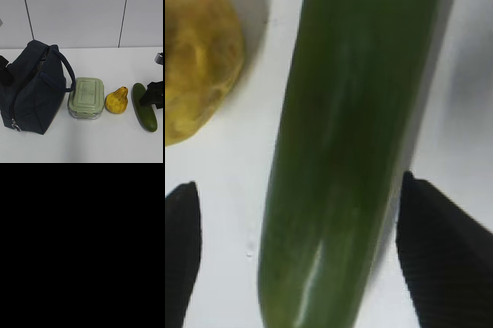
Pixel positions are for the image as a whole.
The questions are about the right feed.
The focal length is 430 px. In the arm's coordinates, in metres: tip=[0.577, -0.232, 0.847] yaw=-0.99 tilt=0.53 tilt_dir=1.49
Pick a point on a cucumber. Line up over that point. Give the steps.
Cucumber: pixel (360, 124)
Spot straight below the gripper: (319, 193)
Gap right in the picture ≈ 0.011 m
Gap up in the picture ≈ 0.021 m
Picture right, in the arm's axes = (cos(yaw), sin(yaw)) = (cos(-0.99), sin(-0.99)) = (0.549, -0.836)
Picture up, in the arm's axes = (-sin(yaw), cos(yaw)) = (0.836, 0.549)
Move = gap right * picture right + gap up * picture up = 0.011 * (0.549, -0.836) + 0.021 * (0.836, 0.549) = (0.024, 0.002) m
Goal = tip + move = (0.577, -0.232) + (0.024, 0.002) = (0.601, -0.230) m
Distance to move = sqrt(0.024^2 + 0.002^2) = 0.024 m
Lined up already (within 0.02 m)? 0.024 >= 0.02, so no
